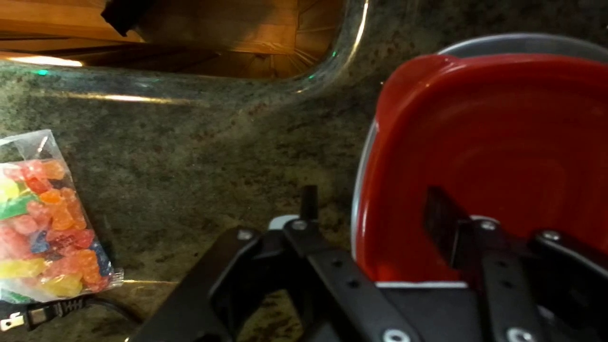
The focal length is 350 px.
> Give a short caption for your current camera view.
Candy and red container on a counter
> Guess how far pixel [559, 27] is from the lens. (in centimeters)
23.9
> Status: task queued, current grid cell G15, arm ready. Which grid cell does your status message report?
The status message reports grid cell G15.
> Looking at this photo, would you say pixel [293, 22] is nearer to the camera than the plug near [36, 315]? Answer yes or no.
no
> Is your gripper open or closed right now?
It looks open.
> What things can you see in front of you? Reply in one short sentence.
I can see a clear bag of colourful candy, a power plug on a dark cord, a red plastic container and a speckled stone-look counter.
